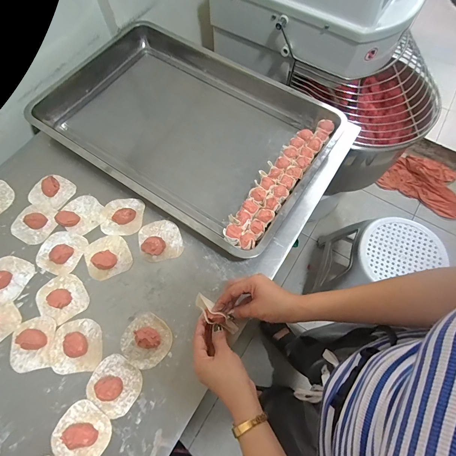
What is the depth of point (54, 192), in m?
0.551
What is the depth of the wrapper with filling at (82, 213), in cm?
54.2
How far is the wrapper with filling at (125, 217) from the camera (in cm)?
53.6
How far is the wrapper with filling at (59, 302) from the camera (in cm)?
47.5
